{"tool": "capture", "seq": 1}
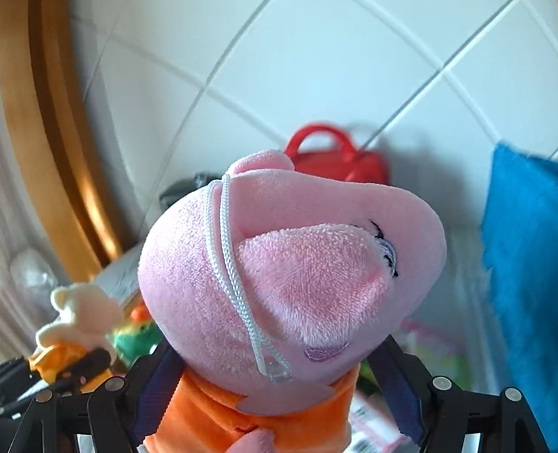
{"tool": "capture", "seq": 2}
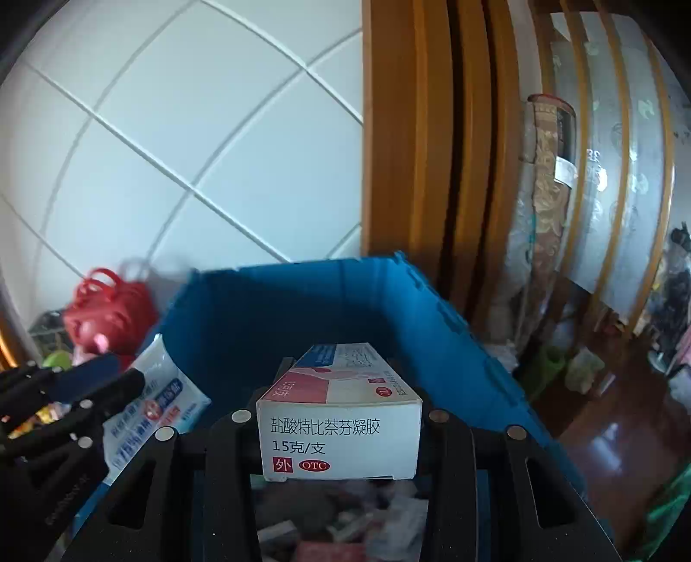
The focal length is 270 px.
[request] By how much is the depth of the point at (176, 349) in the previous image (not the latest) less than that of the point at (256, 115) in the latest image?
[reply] 42.0 cm.
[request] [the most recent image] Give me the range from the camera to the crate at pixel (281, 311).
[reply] 51.6 cm.
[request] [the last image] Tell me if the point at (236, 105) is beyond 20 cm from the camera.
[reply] Yes.
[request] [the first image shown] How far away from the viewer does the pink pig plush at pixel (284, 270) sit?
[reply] 6.8 cm.
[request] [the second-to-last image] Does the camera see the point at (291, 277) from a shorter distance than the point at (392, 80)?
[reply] Yes.
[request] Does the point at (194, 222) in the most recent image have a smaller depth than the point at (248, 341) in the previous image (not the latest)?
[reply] No.
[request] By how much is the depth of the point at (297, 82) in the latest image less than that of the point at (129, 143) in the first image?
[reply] 26.2 cm.
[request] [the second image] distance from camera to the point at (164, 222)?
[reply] 55.3 cm.
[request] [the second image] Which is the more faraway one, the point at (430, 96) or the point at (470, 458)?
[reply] The point at (430, 96).
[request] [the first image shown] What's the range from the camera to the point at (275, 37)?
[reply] 53.6 cm.
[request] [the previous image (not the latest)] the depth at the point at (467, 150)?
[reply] 56.6 cm.
